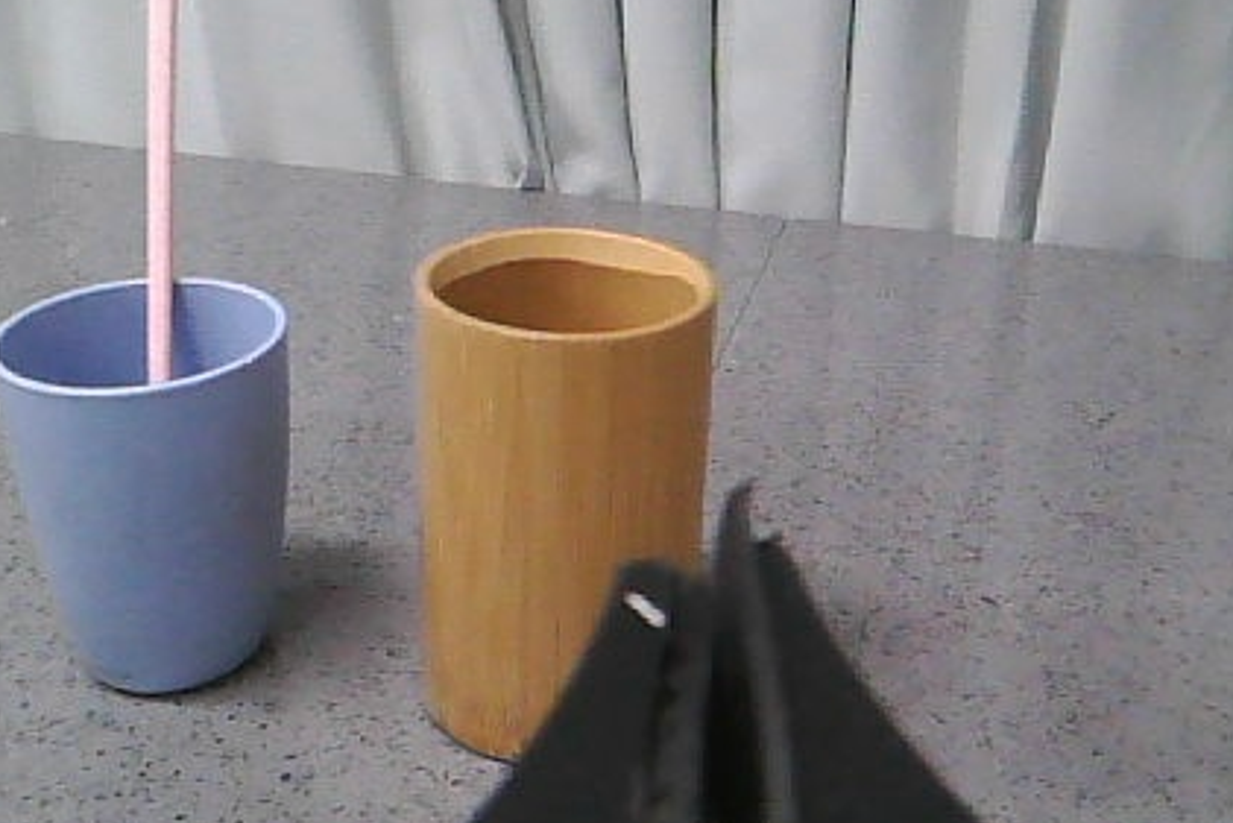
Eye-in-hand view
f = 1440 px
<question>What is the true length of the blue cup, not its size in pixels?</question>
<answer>Approx. 12.0 centimeters.</answer>
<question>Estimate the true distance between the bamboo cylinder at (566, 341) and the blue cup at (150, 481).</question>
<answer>Approx. 12.4 centimeters.</answer>
